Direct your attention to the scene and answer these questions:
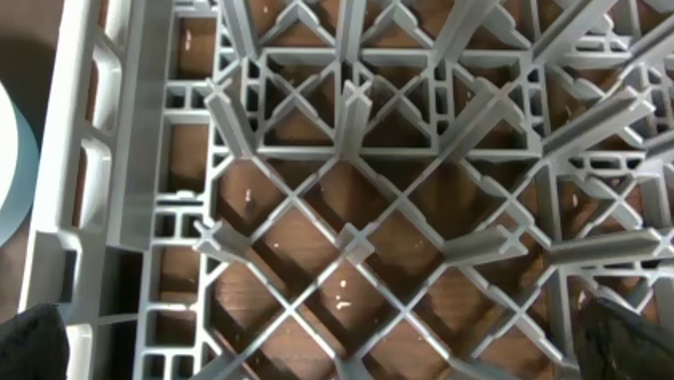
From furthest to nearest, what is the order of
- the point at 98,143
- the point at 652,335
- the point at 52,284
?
the point at 98,143, the point at 52,284, the point at 652,335

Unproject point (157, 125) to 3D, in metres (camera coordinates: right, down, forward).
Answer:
(-0.091, -0.032, 0.257)

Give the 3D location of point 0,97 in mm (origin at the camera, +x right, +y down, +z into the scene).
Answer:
(-156, -43, 230)

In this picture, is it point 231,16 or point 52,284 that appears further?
point 231,16

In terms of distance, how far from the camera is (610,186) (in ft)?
0.898

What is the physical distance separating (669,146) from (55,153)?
272 millimetres

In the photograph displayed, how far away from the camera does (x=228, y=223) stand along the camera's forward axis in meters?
0.250

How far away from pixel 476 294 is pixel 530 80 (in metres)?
0.118

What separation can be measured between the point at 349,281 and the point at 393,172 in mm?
60

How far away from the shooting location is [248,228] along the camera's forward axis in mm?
273

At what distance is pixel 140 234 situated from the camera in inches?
9.49

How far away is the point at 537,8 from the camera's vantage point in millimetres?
290

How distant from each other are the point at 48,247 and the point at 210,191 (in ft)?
0.308

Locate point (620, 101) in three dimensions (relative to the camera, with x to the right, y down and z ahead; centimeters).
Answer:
(11.1, -3.5, 20.7)

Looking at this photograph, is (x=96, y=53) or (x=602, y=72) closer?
(x=96, y=53)

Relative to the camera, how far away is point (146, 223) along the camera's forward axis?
247 mm

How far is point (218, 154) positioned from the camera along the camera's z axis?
0.880ft

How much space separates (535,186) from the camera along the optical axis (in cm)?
27.6

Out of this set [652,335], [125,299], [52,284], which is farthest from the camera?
[125,299]

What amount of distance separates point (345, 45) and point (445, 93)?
0.060 metres

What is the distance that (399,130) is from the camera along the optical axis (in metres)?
0.276

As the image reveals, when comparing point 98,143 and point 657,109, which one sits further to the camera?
point 657,109

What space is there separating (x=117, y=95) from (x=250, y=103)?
7.3 cm
